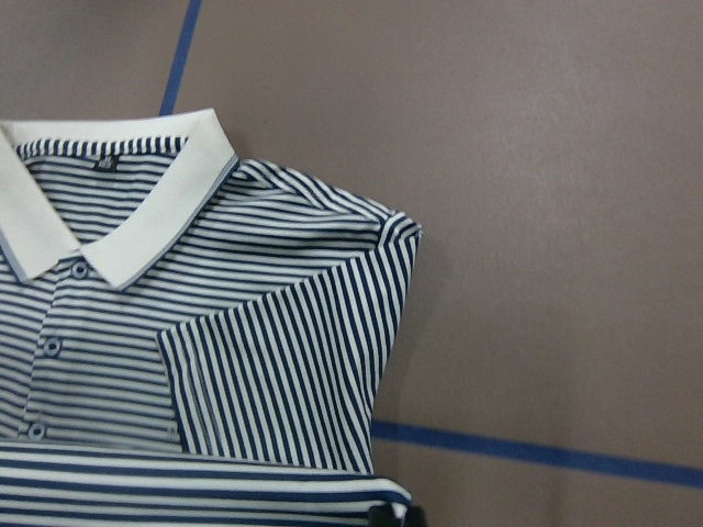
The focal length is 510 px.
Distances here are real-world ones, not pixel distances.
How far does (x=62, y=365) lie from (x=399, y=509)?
0.219 metres

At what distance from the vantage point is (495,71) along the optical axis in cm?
33.6

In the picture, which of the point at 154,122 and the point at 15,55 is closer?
the point at 154,122

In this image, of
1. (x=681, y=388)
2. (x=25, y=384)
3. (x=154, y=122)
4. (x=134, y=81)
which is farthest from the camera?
(x=134, y=81)

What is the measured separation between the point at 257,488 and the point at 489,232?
0.636 ft

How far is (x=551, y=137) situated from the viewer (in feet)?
1.045

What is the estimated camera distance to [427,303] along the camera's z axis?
29.6cm

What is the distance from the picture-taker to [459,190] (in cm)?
31.4

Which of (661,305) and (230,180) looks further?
(230,180)

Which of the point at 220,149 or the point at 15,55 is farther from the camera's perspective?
the point at 15,55

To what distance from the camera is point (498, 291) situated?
0.294 m

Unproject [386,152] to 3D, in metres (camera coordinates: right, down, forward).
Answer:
(0.021, -0.071, 0.326)

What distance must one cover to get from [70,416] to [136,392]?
4.0 cm

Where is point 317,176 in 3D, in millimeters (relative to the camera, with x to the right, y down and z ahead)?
(-22, -55, 325)

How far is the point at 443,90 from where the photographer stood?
13.20 inches

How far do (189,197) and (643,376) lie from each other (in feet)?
0.920

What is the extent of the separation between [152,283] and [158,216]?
0.042m

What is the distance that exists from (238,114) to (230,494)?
0.245m

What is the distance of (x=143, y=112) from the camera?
35.4 centimetres

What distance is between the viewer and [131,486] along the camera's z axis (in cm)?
19.2

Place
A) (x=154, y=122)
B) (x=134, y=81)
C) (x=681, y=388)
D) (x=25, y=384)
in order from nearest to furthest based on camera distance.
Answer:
(x=681, y=388), (x=25, y=384), (x=154, y=122), (x=134, y=81)

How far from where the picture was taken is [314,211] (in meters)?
0.303

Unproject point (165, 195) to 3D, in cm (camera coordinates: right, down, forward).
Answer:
(-11.7, -4.1, 31.8)
